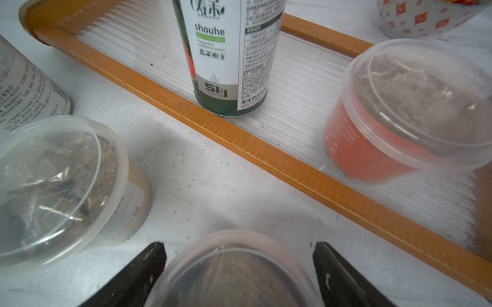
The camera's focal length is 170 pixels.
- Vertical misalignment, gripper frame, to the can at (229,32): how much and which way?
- 0.102 m up
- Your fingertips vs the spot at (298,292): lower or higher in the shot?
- higher
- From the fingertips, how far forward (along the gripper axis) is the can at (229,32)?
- 0.057 m
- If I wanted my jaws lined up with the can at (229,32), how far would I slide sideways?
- 0.007 m left
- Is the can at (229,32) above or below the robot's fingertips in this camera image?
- above
